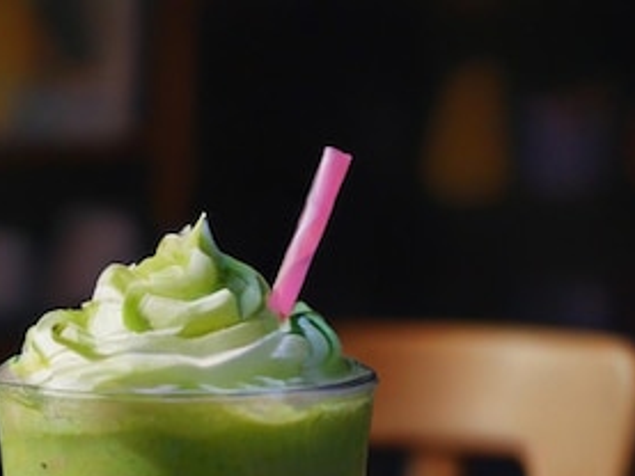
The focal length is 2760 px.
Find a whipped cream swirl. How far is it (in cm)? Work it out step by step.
Location: (182, 330)
Opposite edges: (26, 335), (333, 330)
Apparent span = √((333 − 26)² + (335 − 330)²) = 307 px
Real span ≈ 7.4 cm
Distance from the camera = focal length × real span / apparent span = 2760 × 7.4 / 307 = 66.5 cm
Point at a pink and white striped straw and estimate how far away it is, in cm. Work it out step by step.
Location: (308, 232)
Opposite edges: (278, 314), (338, 149)
Apparent span = √((338 − 278)² + (314 − 149)²) = 176 px
Real span ≈ 4.3 cm
Distance from the camera = focal length × real span / apparent span = 2760 × 4.3 / 176 = 67.4 cm
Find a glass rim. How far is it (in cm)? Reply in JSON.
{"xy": [202, 392], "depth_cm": 65.2}
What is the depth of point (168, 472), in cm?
65.7
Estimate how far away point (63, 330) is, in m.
0.680
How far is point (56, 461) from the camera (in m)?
0.671
